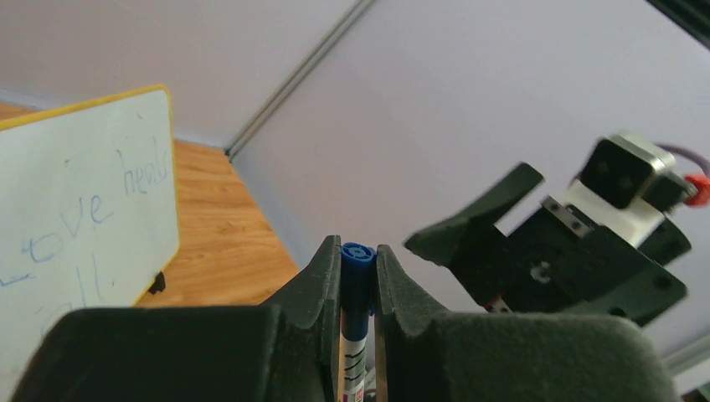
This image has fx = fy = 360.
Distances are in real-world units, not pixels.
Q: Please determine how far apart pixel [627, 304] and pixel [496, 26] are. A rough figure will do. Use a full sentence.
A: Measured in 3D, the distance from pixel [627, 304] to pixel [496, 26] is 76 cm.
Q: Does the camera see pixel [280, 159] at a greater distance than pixel [496, 26]? Yes or no?
A: Yes
Q: Need to know how much deeper pixel [442, 136] is than pixel [627, 304]. A rough figure will do. Use a full sentence.
A: The camera's distance to pixel [442, 136] is greater than its distance to pixel [627, 304] by 64 cm.
Q: Quick sanity check: pixel [138, 220] more than 20 cm out from the camera? Yes or no?
A: Yes
